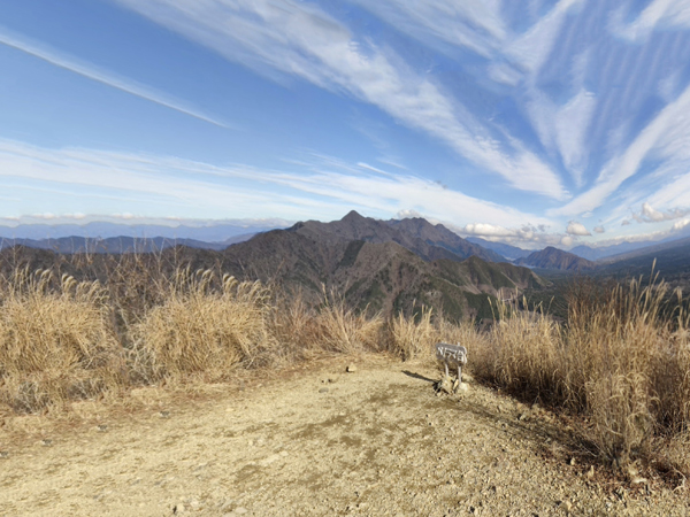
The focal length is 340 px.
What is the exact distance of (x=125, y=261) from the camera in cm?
647

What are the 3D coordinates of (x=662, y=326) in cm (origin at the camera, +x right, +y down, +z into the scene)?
(353, 76, 382)

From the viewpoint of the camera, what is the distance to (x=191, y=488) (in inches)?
106

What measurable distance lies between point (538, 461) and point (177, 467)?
3.04 m

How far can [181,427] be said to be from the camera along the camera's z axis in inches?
146

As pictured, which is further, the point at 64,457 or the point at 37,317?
the point at 37,317

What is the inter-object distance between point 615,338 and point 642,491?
1426 millimetres

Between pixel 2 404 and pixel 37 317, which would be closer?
pixel 2 404

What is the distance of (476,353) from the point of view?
5.52m

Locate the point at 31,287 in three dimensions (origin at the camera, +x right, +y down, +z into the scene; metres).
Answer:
(-5.18, 0.48, 5.68)

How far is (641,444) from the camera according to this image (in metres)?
2.67

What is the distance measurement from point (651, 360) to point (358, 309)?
19.9 ft

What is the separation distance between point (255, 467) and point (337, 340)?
364 cm

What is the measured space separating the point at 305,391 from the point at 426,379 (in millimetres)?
1765

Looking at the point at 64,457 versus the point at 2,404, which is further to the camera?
the point at 2,404

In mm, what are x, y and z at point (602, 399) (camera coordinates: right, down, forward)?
(2116, 1160, 2828)

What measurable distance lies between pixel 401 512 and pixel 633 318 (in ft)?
10.1

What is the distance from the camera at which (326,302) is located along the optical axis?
24.5 ft

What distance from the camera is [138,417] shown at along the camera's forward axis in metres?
3.98

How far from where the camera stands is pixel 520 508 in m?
2.32

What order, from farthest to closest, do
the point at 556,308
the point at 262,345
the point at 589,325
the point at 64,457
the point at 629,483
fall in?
the point at 262,345
the point at 556,308
the point at 589,325
the point at 64,457
the point at 629,483

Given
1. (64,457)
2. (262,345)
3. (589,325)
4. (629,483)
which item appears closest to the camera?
(629,483)

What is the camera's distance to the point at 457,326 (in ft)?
23.6
